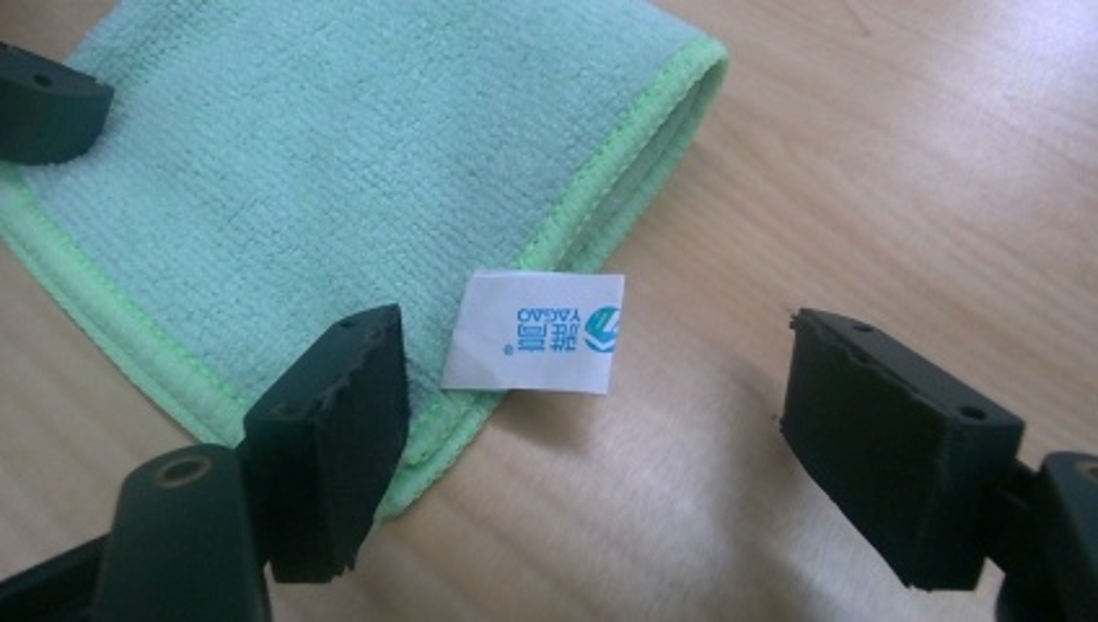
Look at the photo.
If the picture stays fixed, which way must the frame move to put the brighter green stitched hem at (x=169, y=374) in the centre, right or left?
Left
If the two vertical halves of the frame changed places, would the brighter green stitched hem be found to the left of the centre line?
No
